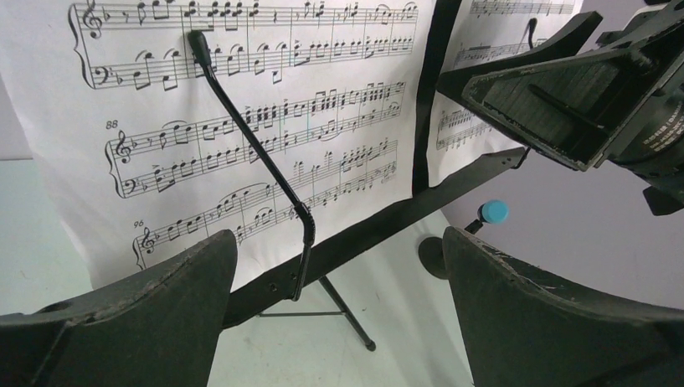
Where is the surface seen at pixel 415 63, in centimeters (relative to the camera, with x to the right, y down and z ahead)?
(4.8, -8.5, 23.3)

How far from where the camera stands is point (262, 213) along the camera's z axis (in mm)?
191

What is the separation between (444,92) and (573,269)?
2.340 feet

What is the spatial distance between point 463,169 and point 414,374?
1.683 ft

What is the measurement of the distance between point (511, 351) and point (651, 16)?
22.4cm

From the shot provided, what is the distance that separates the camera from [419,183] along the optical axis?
289 millimetres

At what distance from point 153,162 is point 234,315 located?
0.086 meters

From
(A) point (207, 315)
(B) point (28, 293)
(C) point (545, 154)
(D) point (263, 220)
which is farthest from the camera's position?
(B) point (28, 293)

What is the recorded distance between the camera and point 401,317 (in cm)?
75.5

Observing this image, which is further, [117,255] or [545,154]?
[545,154]

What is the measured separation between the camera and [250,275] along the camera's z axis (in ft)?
0.630

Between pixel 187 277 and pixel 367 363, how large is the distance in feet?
2.113

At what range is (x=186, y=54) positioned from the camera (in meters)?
0.132

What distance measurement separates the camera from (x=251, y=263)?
0.631ft

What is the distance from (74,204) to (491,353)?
0.147m

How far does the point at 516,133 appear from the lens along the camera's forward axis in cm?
21.2

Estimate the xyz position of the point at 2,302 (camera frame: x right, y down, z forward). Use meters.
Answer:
(-0.493, 0.159, 0.518)

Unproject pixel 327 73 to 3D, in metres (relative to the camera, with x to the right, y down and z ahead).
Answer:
(-0.007, -0.062, 0.185)

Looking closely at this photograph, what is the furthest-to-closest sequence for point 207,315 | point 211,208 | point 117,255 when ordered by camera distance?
1. point 211,208
2. point 117,255
3. point 207,315

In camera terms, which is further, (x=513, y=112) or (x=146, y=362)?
(x=513, y=112)

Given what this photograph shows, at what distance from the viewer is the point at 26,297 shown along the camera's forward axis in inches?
20.91

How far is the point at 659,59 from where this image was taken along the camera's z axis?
0.612 feet

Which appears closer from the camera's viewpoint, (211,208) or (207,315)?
(207,315)
